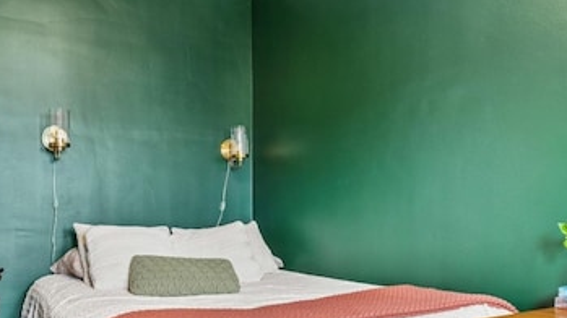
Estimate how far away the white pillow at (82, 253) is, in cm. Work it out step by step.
Edges: (88, 223), (85, 282)
True size ~ 31.4 cm
Apparent size = sqrt((88 - 85)**2 + (282 - 223)**2) = 59 px
Focal length ~ 520 px
Depth = focal length * true size / apparent size = 520 * 31.4 / 59 = 276.7 cm
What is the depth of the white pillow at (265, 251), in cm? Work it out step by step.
Edges: (245, 223), (277, 271)
True size ~ 34.4 cm
Apparent size = sqrt((277 - 245)**2 + (271 - 223)**2) = 58 px
Depth = focal length * true size / apparent size = 520 * 34.4 / 58 = 308.4 cm
